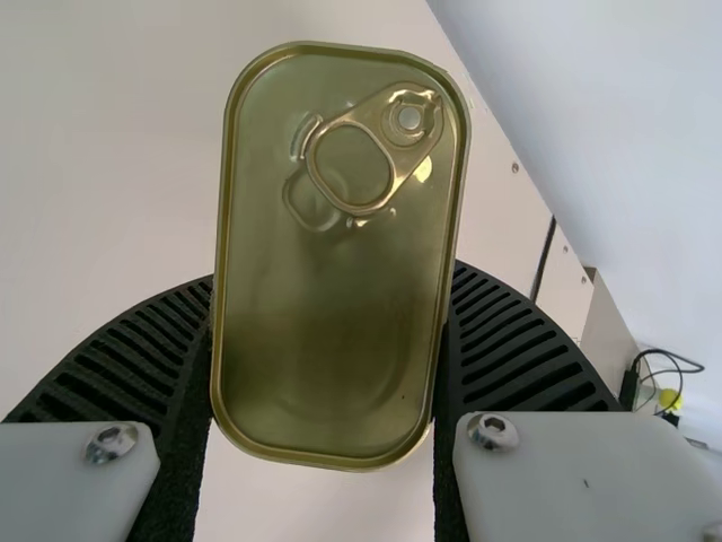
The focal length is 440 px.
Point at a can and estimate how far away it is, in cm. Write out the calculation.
Location: (346, 138)
Endpoints: (309, 464), (355, 48)
Span in pixels = √((355 − 309)² + (464 − 48)²) = 419 px
Physical span ≈ 9.3 cm
Distance = focal length × physical span ÷ span in pixels = 440 × 9.3 ÷ 419 = 9.8 cm
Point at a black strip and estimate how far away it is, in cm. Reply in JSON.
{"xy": [553, 225], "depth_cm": 75.8}
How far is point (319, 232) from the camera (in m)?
0.097
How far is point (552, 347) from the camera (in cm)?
9.0
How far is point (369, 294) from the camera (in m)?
0.098
